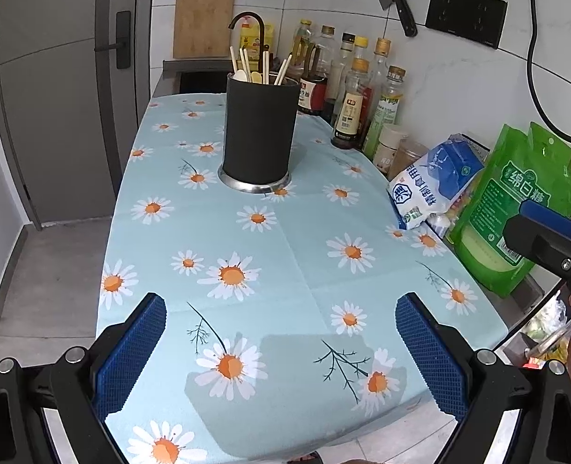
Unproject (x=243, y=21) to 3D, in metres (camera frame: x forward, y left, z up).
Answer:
(1.020, 0.186, 0.929)

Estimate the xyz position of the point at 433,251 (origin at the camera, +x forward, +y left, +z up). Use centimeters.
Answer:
(38.7, -21.9, -3.1)

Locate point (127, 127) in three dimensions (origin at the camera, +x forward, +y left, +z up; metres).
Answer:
(1.225, 0.794, 0.514)

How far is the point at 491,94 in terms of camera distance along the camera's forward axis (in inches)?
12.88

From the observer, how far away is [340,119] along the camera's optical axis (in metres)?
0.572

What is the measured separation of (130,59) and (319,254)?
1274 millimetres

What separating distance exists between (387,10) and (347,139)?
1.113ft

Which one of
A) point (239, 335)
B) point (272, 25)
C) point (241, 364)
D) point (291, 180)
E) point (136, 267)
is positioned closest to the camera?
point (241, 364)

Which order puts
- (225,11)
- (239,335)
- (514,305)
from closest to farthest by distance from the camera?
(239,335), (514,305), (225,11)

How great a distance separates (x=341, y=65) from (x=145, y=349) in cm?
72.1

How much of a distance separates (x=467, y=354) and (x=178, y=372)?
0.744 feet

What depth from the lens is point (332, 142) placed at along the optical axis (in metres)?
0.613

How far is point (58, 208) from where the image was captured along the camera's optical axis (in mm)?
1358

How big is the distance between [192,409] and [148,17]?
138.2cm

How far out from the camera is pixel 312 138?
24.54 inches

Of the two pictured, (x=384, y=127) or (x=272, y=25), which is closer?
(x=384, y=127)

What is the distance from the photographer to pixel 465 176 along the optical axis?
1.162 feet

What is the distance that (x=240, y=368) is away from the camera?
0.233 meters

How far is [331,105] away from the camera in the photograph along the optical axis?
2.252 ft

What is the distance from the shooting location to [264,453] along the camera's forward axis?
0.581 ft

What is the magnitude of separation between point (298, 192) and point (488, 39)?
414 millimetres

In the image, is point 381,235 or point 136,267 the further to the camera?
point 381,235

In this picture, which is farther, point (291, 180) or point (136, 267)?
point (291, 180)
